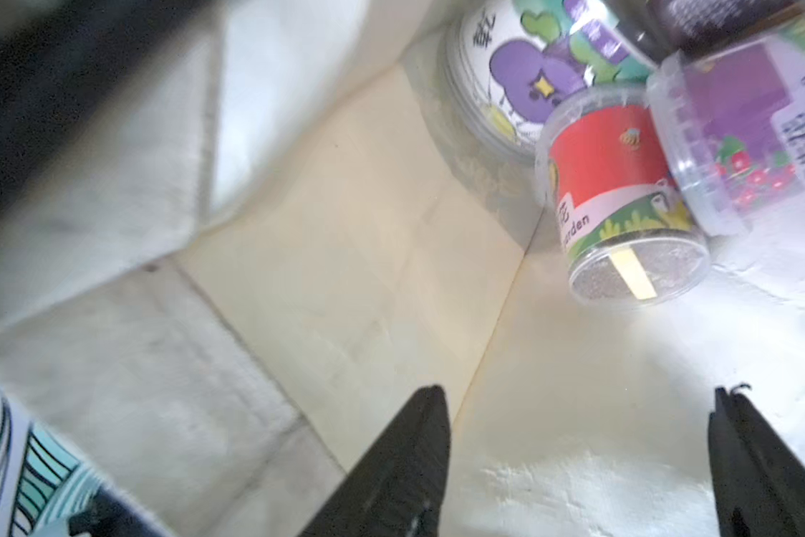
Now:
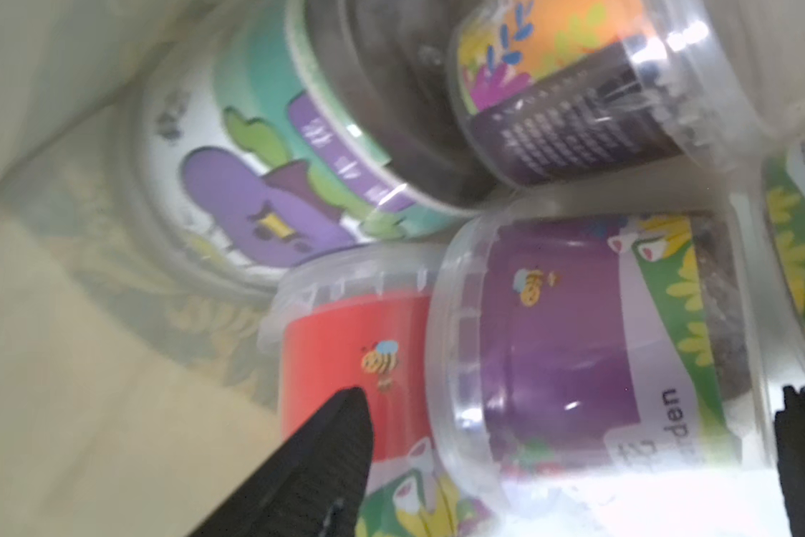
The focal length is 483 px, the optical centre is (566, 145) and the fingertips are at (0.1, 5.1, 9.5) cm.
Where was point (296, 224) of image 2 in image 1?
[556, 83]
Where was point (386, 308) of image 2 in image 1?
[627, 111]
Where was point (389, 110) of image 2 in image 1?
[612, 1]
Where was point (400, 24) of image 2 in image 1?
out of view
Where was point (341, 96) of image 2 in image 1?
out of view
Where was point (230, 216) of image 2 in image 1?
[516, 86]
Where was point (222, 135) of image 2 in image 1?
[520, 30]
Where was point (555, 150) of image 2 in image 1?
[701, 11]
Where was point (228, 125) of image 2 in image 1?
[523, 22]
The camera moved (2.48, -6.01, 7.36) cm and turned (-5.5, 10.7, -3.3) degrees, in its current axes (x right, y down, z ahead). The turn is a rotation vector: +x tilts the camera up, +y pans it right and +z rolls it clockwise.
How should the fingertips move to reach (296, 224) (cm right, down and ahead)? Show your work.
Same point in image 1: (556, 83)
Lens distortion: small
Without the rotation = (556, 83) rotated by (5.5, -10.7, 3.3) degrees = (468, 30)
Disparity in y = 30 − 224 = -194 px
Pixels from centre = 30 − 145 = -115 px
Depth = (focal length × move down − pixels from centre × move ahead) / disparity = (483 × (-6.01) − (-115) × 7.36) / (-194) = (-2902.83 − (-846.4)) / (-194) = -2056.43 / (-194) = 10.6 cm
Right of the camera = (x − centre x) × depth / focal length = (296 − 566) × 10.6 / 483 = -5.9 cm
Down from the camera = (y − centre y) × depth / focal length = (224 − 145) × 10.6 / 483 = 1.7 cm
From the fingertips = (right, down, depth) − fingertips = (-5.9, 1.7, 10.6) − (0.1, 5.1, 9.5) = (-6.0, -3.4, 1.1) cm
Between the fingers? no
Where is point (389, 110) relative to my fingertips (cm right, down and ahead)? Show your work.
Same point in image 1: (612, 1)
Lens distortion: small, but non-square pixels can throw off triangulation
Depth by eye ≈ 10.9 cm
Right of the camera = (x − centre x) × depth / focal length = (389 − 566) × 10.9 / 483 = -4.0 cm
Down from the camera = (y − centre y) × depth / focal length = (110 − 145) × 10.9 / 483 = -0.8 cm
From the fingertips = (right, down, depth) − fingertips = (-4.0, -0.8, 10.9) − (0.1, 5.1, 9.5) = (-4.1, -5.9, 1.4) cm
Between the fingers? no
